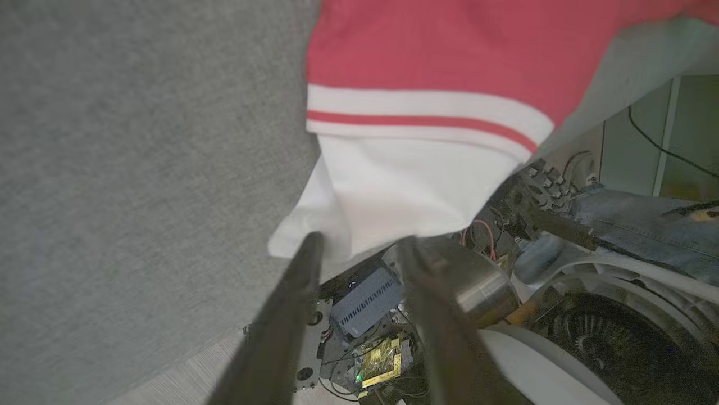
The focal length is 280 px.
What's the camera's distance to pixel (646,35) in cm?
Approx. 18.8 cm.
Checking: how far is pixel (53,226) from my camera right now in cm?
Approx. 8.6 cm.
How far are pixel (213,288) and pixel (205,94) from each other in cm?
Approx. 8.5 cm.
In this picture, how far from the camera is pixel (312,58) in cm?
Approx. 9.6 cm.
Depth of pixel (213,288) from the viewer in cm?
Approx. 12.7 cm.
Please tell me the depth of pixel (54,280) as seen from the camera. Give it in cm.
Approx. 9.2 cm.
